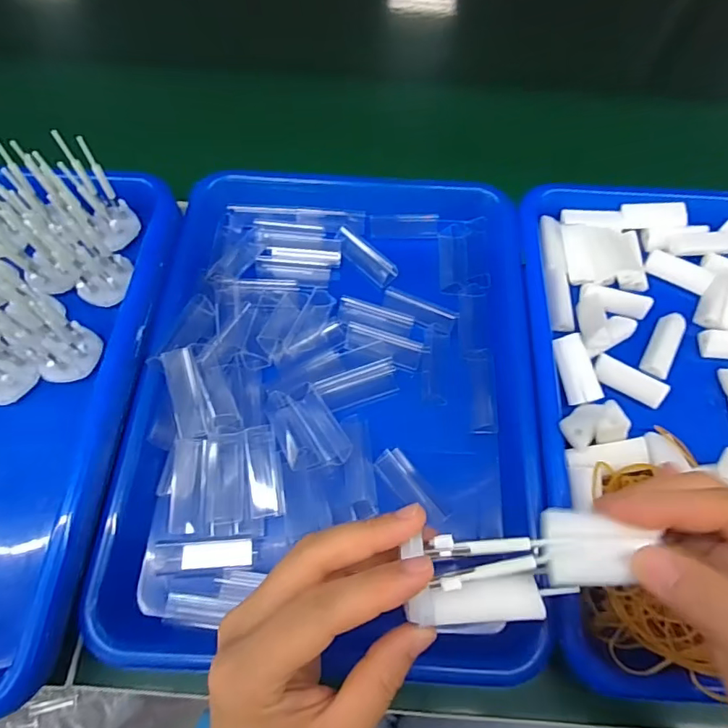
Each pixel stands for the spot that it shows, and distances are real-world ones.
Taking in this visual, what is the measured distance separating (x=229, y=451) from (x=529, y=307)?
21.7 cm

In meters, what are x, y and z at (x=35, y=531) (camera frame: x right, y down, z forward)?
(-0.187, 0.095, 0.290)

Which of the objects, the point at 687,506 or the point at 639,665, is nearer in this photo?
the point at 687,506

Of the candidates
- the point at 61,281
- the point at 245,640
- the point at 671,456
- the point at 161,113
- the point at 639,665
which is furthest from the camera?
the point at 161,113

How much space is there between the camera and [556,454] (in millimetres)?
291

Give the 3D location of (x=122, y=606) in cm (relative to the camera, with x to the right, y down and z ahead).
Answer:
(-13.1, 13.1, 27.5)

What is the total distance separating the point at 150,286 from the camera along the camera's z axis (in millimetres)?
335

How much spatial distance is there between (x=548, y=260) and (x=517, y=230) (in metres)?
0.03

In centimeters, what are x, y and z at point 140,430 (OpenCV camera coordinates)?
(-13.6, 4.0, 30.5)

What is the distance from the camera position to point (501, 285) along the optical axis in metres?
0.35

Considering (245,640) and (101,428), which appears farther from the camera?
(101,428)

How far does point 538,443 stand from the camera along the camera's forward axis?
296 mm

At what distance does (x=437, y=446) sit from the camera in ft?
1.05

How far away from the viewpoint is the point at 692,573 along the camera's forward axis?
17.9 cm

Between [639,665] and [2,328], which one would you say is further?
[2,328]

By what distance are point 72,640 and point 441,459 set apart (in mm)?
222

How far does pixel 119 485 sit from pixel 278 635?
0.511ft

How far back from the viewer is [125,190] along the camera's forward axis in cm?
35.7

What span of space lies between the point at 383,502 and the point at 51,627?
0.18 metres

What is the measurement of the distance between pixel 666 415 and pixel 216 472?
0.944 ft

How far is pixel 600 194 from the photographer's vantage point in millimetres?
371

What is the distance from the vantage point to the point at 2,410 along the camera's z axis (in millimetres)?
314

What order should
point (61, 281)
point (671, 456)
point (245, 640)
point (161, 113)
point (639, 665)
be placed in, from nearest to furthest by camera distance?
point (245, 640), point (639, 665), point (671, 456), point (61, 281), point (161, 113)
